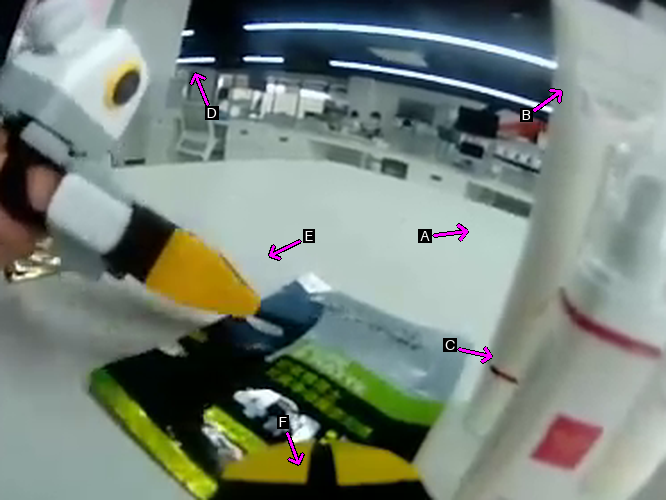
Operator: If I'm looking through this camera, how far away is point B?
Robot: ~105 mm
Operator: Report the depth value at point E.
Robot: ~300 mm
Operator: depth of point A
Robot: ~575 mm
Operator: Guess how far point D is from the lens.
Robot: ~4674 mm
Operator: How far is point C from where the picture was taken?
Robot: ~133 mm
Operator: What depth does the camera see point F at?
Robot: ~91 mm
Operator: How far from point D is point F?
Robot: ~5597 mm
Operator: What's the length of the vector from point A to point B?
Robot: ~490 mm
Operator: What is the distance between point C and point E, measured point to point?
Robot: ~204 mm
